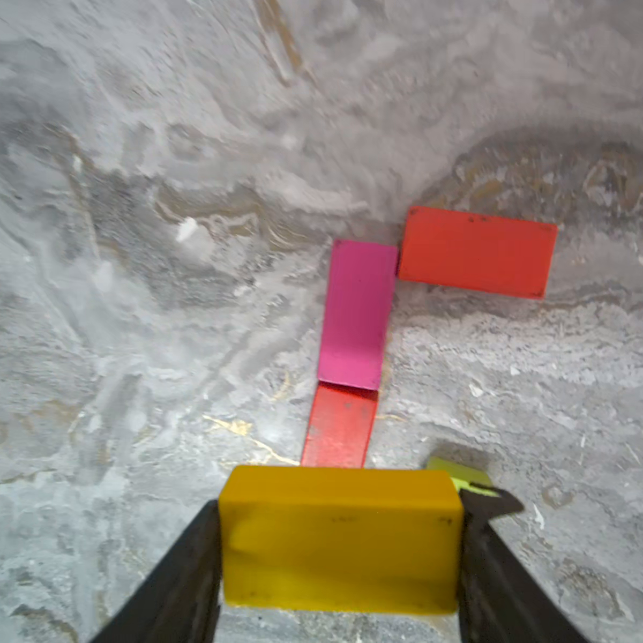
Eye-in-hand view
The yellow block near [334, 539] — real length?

Approximately 2.2 in.

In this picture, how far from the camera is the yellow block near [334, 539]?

Approximately 3.3 in.

